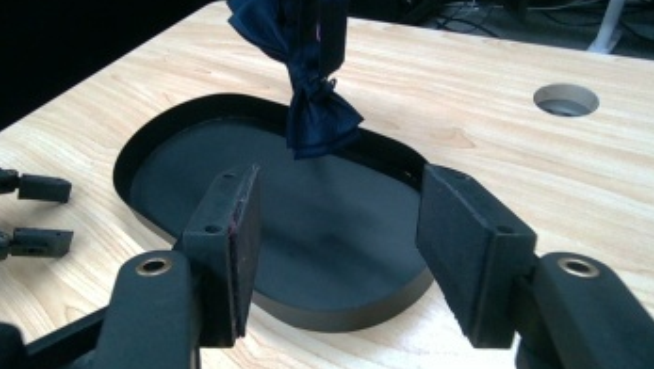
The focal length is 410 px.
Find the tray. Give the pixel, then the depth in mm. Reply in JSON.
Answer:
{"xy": [191, 134], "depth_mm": 410}

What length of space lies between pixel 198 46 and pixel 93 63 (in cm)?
73.1

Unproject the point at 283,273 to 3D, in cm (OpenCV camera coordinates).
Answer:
(-3.0, 6.1, 28.0)

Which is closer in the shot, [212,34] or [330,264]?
[330,264]

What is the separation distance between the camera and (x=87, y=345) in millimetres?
64

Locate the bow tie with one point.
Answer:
(311, 117)

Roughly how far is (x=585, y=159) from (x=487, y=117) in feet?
0.270

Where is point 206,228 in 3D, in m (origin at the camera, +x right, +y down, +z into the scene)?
(-0.022, 0.008, 0.074)

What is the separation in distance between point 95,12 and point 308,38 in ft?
3.574

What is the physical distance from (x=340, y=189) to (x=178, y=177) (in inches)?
5.98

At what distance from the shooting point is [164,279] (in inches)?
2.53

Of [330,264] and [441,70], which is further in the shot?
[441,70]

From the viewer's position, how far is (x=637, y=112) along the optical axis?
341 mm

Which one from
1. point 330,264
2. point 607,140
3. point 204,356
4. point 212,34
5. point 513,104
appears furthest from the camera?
point 212,34

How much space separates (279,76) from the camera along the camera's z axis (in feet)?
1.527

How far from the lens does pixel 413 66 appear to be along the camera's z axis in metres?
0.436

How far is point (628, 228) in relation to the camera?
270 mm

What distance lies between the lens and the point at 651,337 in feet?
0.181

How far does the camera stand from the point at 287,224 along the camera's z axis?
0.309 meters
